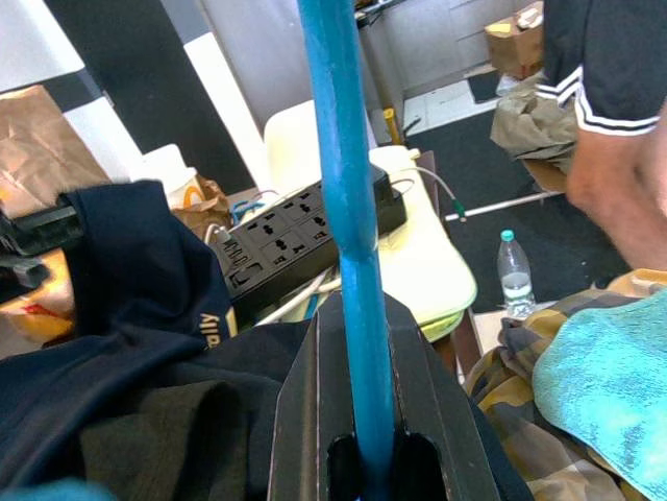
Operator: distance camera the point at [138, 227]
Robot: Somewhere near 291 mm.
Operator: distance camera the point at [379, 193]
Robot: Somewhere near 397 mm.
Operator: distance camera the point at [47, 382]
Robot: Somewhere near 245 mm.
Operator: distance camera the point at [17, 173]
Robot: Somewhere near 476 mm.
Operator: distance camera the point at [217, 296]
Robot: Somewhere near 316 mm.
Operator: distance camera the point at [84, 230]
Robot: Somewhere near 277 mm.
